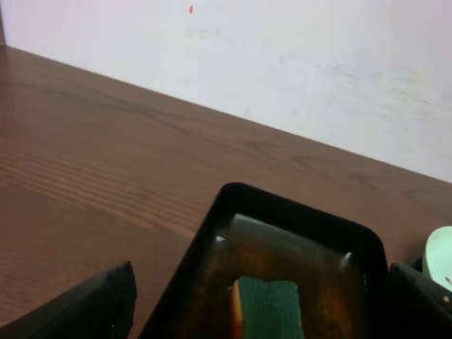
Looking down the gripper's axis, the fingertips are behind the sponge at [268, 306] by 10 cm.
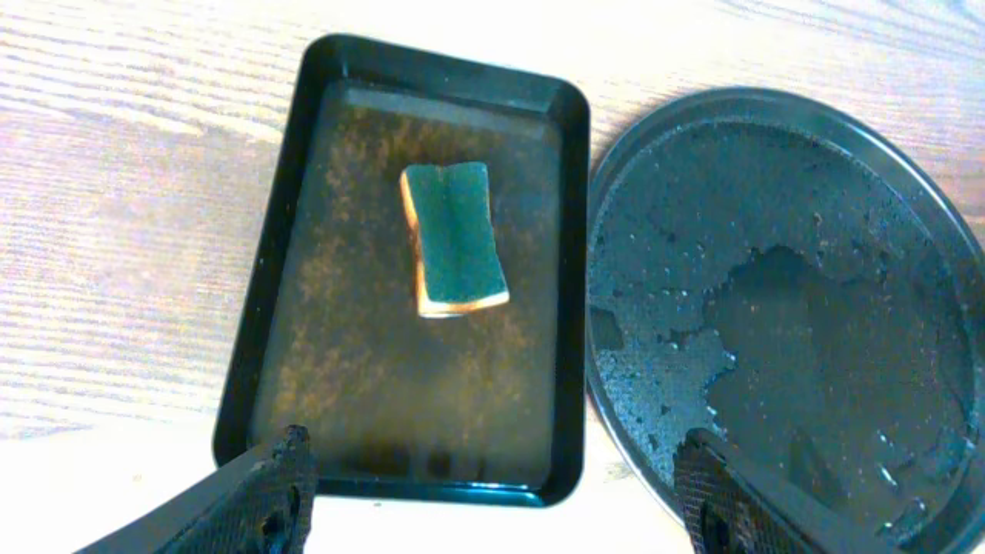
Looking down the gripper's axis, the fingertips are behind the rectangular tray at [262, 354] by 16 cm.
